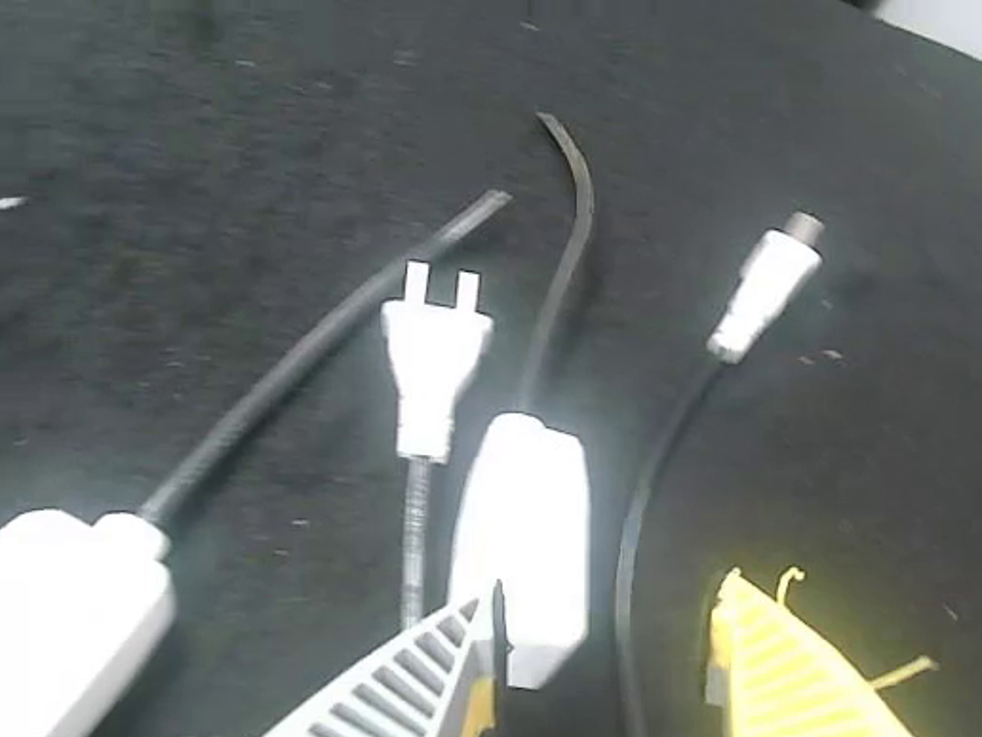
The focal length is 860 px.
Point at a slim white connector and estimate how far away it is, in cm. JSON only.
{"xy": [767, 290], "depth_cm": 25.8}
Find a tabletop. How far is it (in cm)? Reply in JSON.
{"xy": [227, 115], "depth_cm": 23.8}
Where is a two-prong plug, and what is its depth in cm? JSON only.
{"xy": [434, 362], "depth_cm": 20.7}
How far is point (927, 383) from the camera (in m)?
0.269
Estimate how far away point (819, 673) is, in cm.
10.4
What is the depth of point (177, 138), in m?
0.230
